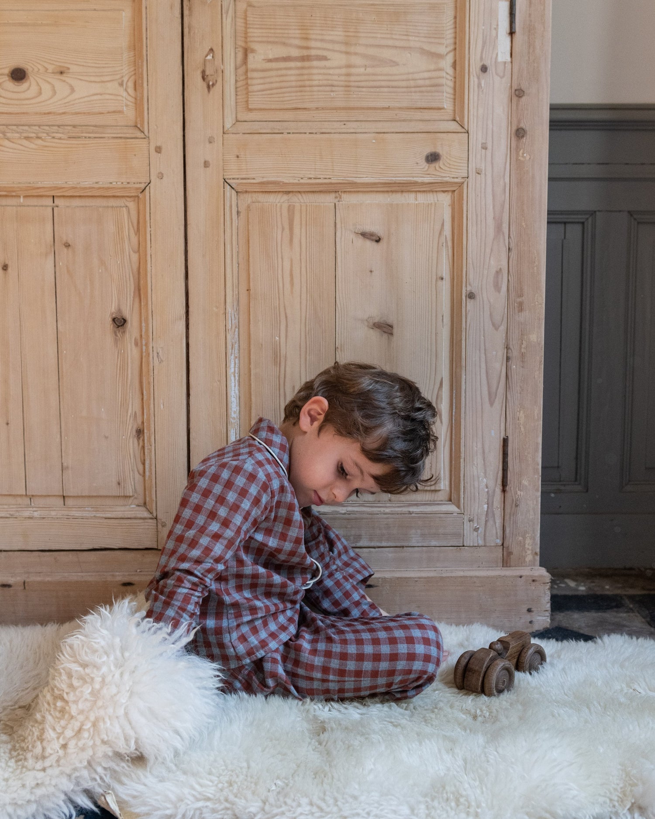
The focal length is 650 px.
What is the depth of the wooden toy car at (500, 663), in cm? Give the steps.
Endpoints: (455, 684), (543, 648)
Physical size: about 16.4 cm
Size in pixels = sqrt((543 - 455)^2 + (684 - 648)^2) = 95 px
Depth = focal length * physical size / size in pixels = 650 * 16.4 / 95 = 112.2 cm
